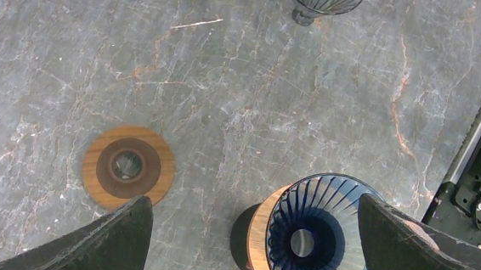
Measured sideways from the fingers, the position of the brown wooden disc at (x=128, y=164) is 14 cm to the left.
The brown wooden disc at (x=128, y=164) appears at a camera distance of 41 cm.
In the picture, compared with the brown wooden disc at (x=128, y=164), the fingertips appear lower.
